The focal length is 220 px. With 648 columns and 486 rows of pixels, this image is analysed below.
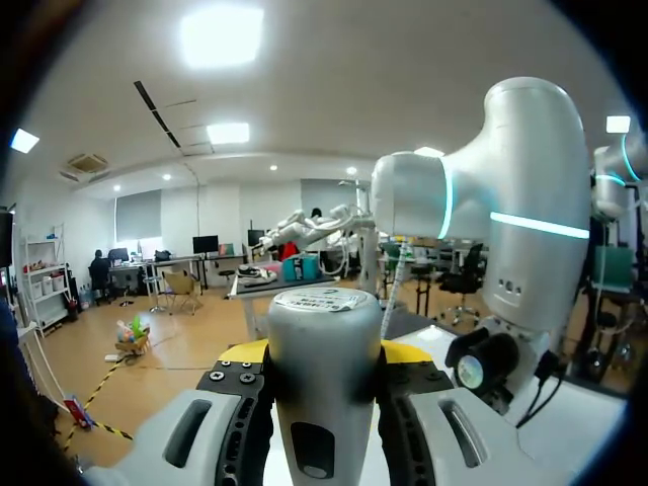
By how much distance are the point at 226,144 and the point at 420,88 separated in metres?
2.888

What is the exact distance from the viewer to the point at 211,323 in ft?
8.108

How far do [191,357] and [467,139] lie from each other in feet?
16.164

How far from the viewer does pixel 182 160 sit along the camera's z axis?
2845 millimetres

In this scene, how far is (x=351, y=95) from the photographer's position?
6.430ft

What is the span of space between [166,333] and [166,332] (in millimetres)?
20

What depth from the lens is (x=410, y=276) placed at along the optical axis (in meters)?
3.975

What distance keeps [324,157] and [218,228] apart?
9.238ft

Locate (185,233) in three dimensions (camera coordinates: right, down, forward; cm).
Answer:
(-327.7, -40.1, 410.5)

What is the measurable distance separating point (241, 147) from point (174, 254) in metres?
2.911

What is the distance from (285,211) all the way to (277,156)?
168.0 centimetres

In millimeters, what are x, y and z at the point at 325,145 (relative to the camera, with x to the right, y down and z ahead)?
(-66, -1846, 3429)

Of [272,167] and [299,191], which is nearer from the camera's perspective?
[272,167]

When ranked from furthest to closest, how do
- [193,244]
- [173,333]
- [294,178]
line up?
[294,178], [193,244], [173,333]

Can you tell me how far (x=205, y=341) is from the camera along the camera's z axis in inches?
77.14

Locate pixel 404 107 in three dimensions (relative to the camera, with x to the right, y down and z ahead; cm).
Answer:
(95.6, -182.2, 216.4)

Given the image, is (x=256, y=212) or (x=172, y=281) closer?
(x=172, y=281)

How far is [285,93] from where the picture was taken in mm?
1837

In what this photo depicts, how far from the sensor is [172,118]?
5.555 feet

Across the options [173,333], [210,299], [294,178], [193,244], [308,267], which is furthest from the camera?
[294,178]

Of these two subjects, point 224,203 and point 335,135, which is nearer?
point 335,135

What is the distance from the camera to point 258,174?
4.444 meters

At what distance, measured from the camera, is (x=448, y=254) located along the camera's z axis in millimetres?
4228
